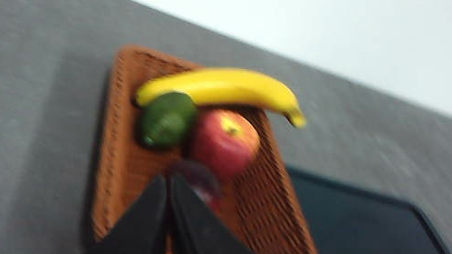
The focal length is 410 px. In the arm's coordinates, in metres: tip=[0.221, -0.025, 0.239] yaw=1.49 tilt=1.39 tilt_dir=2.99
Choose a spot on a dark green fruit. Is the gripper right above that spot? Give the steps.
Dark green fruit: at (167, 118)
Spot straight below the gripper: below the picture
Offset right in the picture ≈ 0.055 m
Offset up in the picture ≈ 0.256 m
Picture right, in the arm's axes = (cos(yaw), sin(yaw)) = (cos(1.49), sin(1.49)) = (0.081, 0.997)
Picture up, in the arm's axes = (-sin(yaw), cos(yaw)) = (-0.997, 0.081)
Move = offset right × picture right + offset up × picture up = 0.055 × (0.081, 0.997) + 0.256 × (-0.997, 0.081) = (-0.251, 0.076) m
Goal = tip + move = (0.221, -0.025) + (-0.251, 0.076) = (-0.030, 0.051) m
Distance to move = √((-0.251)² + 0.076²) = 0.262 m
Lined up (within 0.02 m)? 0.262 ≥ 0.02, so no
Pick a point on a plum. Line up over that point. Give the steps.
Plum: at (197, 174)
Spot straight below the gripper: below the picture
Offset right in the picture ≈ 0.083 m
Offset up in the picture ≈ 0.178 m
Picture right, in the arm's axes = (cos(yaw), sin(yaw)) = (cos(1.49), sin(1.49)) = (0.081, 0.997)
Picture up, in the arm's axes = (-sin(yaw), cos(yaw)) = (-0.997, 0.081)
Move = offset right × picture right + offset up × picture up = 0.083 × (0.081, 0.997) + 0.178 × (-0.997, 0.081) = (-0.171, 0.097) m
Goal = tip + move = (0.221, -0.025) + (-0.171, 0.097) = (0.050, 0.072) m
Distance to move = √((-0.171)² + 0.097²) = 0.197 m
Lined up before the move (within 0.02 m)? 0.197 ≥ 0.02, so no
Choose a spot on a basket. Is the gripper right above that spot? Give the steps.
Basket: at (118, 143)
Spot straight below the gripper: below the picture
Offset right in the picture ≈ 0.009 m
Offset up in the picture ≈ 0.195 m
Picture right, in the arm's axes = (cos(yaw), sin(yaw)) = (cos(1.49), sin(1.49)) = (0.081, 0.997)
Picture up, in the arm's axes = (-sin(yaw), cos(yaw)) = (-0.997, 0.081)
Move = offset right × picture right + offset up × picture up = 0.009 × (0.081, 0.997) + 0.195 × (-0.997, 0.081) = (-0.194, 0.025) m
Goal = tip + move = (0.221, -0.025) + (-0.194, 0.025) = (0.027, 0.000) m
Distance to move = √((-0.194)² + 0.025²) = 0.196 m
Lined up (within 0.02 m)? 0.196 ≥ 0.02, so no
